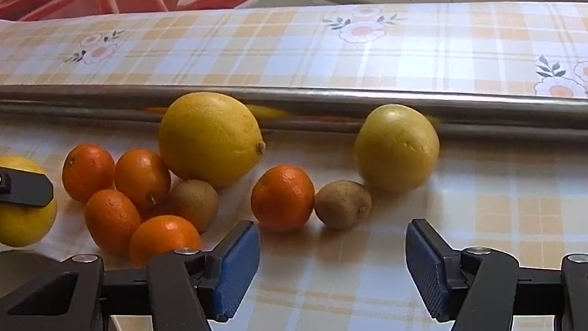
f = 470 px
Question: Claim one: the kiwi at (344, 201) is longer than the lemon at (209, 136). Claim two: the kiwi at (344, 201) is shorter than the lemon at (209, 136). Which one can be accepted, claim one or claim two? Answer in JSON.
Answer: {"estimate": "claim two"}

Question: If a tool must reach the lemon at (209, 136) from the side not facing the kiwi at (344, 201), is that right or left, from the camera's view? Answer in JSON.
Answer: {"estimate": "left"}

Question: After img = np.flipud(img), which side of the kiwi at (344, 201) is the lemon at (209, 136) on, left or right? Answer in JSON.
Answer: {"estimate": "left"}

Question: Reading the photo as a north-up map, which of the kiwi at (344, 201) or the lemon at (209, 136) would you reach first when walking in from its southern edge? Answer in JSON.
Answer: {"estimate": "the kiwi"}

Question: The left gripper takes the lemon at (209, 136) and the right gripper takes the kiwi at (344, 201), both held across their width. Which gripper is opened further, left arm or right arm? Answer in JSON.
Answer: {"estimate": "left arm"}

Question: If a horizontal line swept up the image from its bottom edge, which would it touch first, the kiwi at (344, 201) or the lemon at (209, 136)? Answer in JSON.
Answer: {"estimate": "the kiwi"}

